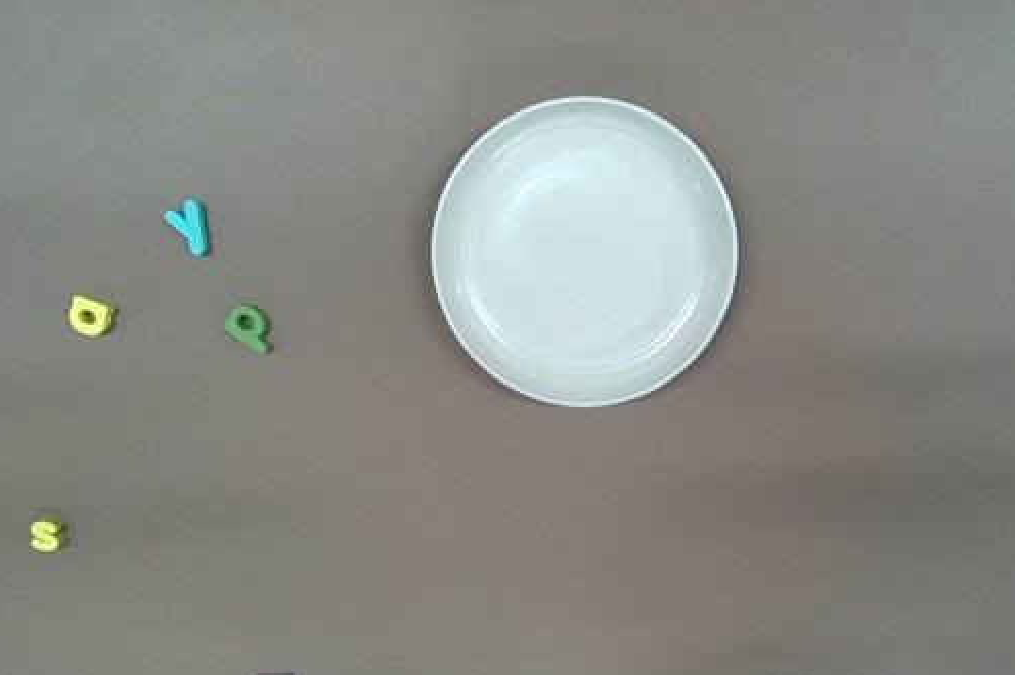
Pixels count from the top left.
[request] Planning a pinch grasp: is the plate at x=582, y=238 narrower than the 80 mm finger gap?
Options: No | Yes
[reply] No
